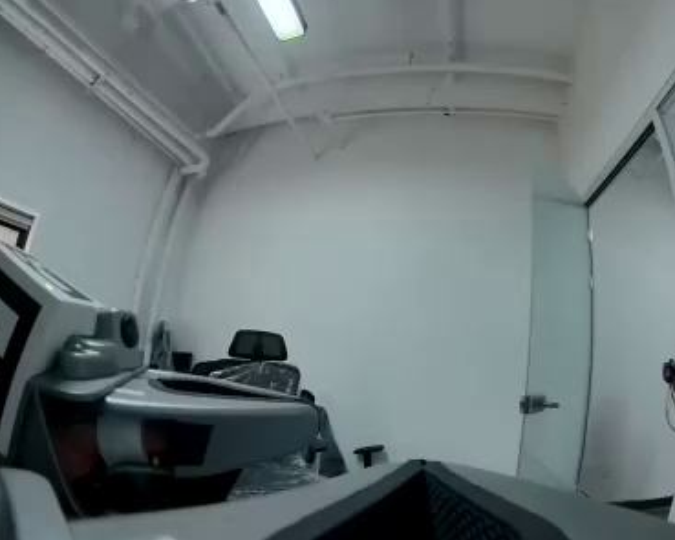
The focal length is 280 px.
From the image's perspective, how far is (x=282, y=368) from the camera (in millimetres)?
1565

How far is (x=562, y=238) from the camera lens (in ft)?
4.33

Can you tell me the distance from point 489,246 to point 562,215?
55.4 centimetres

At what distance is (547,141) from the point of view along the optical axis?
6.140 ft

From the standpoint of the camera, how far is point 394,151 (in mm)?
2352

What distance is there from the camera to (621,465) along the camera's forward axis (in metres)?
0.58

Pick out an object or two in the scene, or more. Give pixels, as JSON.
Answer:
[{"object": "door", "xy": [558, 345]}]

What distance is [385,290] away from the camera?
196.8 centimetres

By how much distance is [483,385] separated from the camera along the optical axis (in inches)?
58.90

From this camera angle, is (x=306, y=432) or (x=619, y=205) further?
(x=619, y=205)

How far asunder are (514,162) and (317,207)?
167.0 centimetres

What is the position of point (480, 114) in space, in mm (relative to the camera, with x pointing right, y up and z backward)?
(1137, 1437, -2135)

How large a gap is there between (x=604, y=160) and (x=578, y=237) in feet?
1.66

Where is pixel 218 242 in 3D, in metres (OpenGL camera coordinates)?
(-1.140, 0.280, -2.762)

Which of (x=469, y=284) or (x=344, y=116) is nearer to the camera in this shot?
(x=469, y=284)

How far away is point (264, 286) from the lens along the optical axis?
238.4 centimetres

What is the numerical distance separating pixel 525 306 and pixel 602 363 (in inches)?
25.85

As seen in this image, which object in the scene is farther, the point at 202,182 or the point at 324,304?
the point at 202,182
